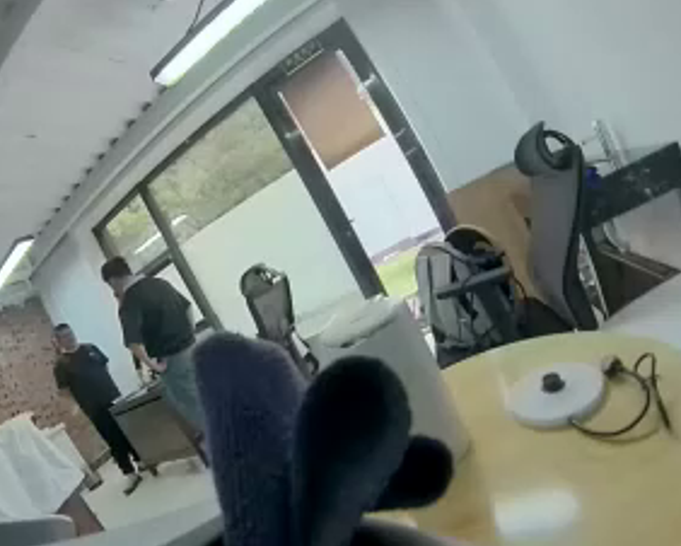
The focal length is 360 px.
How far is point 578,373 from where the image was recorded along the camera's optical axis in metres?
0.49

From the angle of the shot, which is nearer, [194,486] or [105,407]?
[194,486]

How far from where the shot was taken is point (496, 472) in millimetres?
414

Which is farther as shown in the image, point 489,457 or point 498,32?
point 498,32

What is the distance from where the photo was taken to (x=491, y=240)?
4.050ft

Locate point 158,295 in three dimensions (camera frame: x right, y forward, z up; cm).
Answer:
(-116.1, 214.2, -12.9)

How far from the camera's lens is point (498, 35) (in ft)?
6.29

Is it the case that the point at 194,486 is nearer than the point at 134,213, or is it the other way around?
the point at 194,486

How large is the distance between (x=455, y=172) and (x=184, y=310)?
79.93 inches

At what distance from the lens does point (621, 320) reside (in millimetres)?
982

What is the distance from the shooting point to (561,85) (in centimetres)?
168.0

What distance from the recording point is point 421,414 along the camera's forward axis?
0.45 m

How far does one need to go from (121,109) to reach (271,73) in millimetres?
1277

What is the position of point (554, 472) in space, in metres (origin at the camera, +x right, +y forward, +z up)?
(0.260, 0.367, -0.225)

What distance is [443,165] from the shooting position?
245.7 cm

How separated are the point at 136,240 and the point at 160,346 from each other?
2040 mm

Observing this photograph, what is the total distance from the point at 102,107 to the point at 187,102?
26.69 inches

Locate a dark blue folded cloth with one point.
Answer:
(264, 481)
